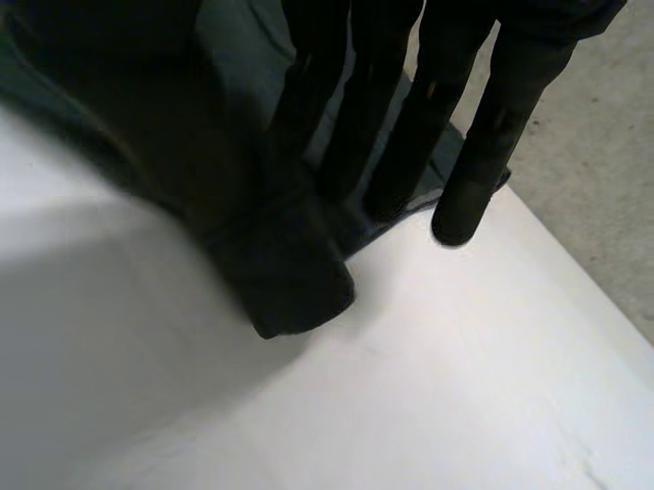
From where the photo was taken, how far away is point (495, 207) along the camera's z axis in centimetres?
46.2
